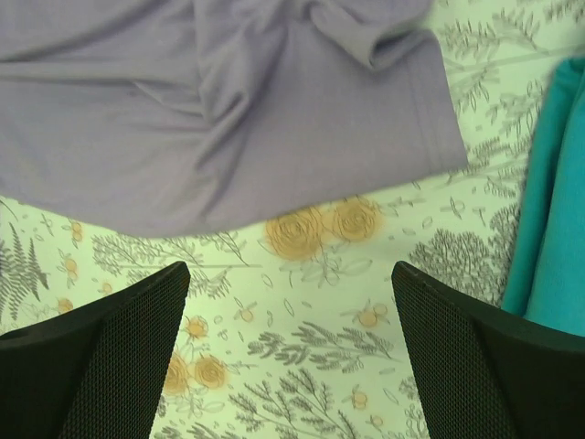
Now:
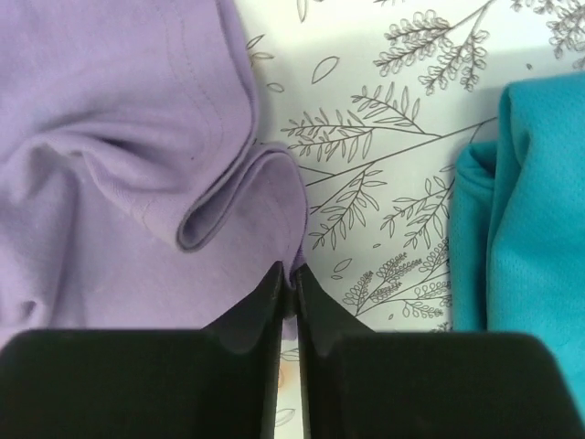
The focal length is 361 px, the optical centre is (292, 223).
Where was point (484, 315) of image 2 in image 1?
[551, 186]
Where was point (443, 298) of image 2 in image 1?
[519, 182]
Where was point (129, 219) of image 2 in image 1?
[313, 71]
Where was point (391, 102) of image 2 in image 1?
[519, 23]
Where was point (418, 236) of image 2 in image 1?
[512, 126]
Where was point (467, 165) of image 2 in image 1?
[565, 68]
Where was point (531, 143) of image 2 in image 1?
out of view
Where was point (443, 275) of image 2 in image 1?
[524, 162]
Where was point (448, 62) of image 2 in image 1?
[566, 1]
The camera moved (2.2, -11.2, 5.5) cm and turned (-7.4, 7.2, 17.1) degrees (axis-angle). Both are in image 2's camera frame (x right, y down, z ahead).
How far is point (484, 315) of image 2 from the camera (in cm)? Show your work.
Same point in image 1: (551, 186)
Lens distortion: small
With the camera's turn undone = (551, 186) rotated by (7.4, -7.2, -17.1) degrees = (468, 77)
Shift in y = 77 − 315 = -238 px
Pixels from centre = 77 − 223 = -146 px
Depth = (focal length × move down − pixels from centre × move ahead) ÷ shift = (361 × (-11.2) − (-146) × 5.5) ÷ (-238) = (-4043.2 − (-803)) ÷ (-238) = -3240.2 ÷ (-238) = 13.6 cm
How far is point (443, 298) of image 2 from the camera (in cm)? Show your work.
Same point in image 1: (519, 182)
Lens distortion: small
With the camera's turn undone = (519, 182) rotated by (7.4, -7.2, -17.1) degrees = (439, 82)
Shift in y = 82 − 298 = -216 px
Pixels from centre = 82 − 223 = -141 px
Depth = (focal length × move down − pixels from centre × move ahead) ÷ shift = (361 × (-11.2) − (-141) × 5.5) ÷ (-216) = (-4043.2 − (-775.5)) ÷ (-216) = -3267.7 ÷ (-216) = 15.1 cm
